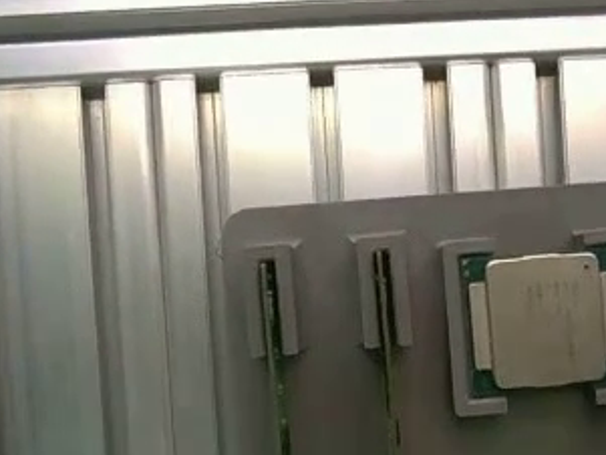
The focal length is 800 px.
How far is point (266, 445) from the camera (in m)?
0.273
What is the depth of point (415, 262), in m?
0.272
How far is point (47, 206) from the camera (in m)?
0.276
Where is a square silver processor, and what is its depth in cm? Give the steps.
Location: (542, 298)
Opposite edges: (541, 256), (551, 385)
Apparent size = √((551 − 541)² + (385 − 256)²) = 129 px
Physical size ≈ 4.2 cm
Depth = focal length × physical size ÷ apparent size = 800 × 4.2 ÷ 129 = 26.0 cm
